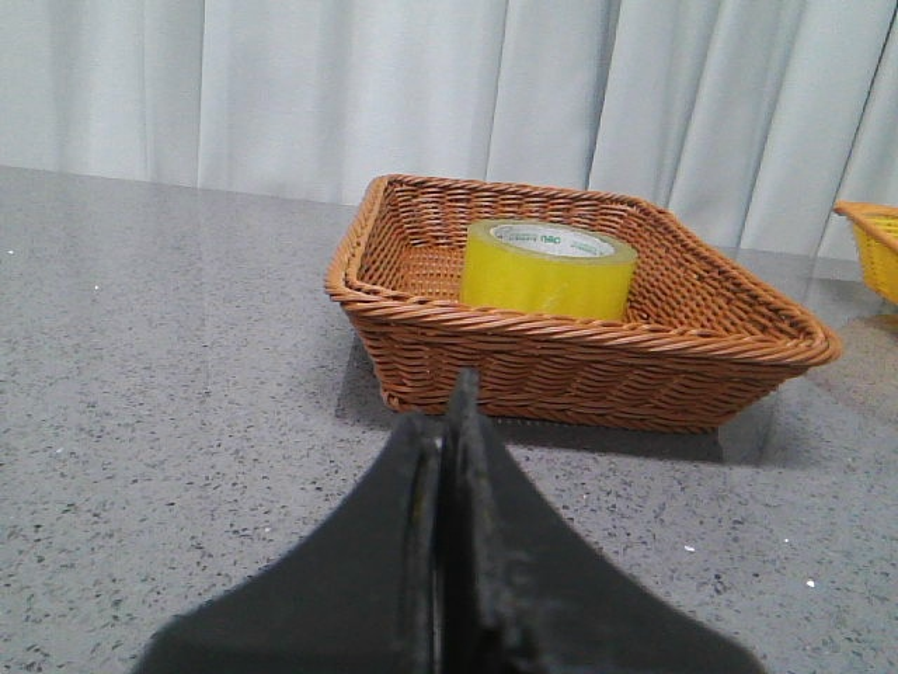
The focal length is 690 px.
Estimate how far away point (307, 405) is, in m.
0.338
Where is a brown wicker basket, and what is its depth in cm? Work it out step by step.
Pixel: (706, 340)
Opposite edges: (325, 286), (824, 326)
Apparent size = √((824 − 325)² + (326 − 286)²) = 501 px
Physical size ≈ 23.8 cm
Depth = focal length × physical size / apparent size = 690 × 23.8 / 501 = 32.8 cm
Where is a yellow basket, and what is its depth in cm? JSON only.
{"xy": [877, 253], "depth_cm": 58.5}
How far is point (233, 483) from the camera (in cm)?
27.2
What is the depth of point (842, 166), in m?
0.777
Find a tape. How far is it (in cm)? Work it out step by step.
Pixel: (525, 266)
Opposite edges: (465, 258), (631, 279)
Apparent size = √((631 − 465)² + (279 − 258)²) = 167 px
Physical size ≈ 10.4 cm
Depth = focal length × physical size / apparent size = 690 × 10.4 / 167 = 43.0 cm
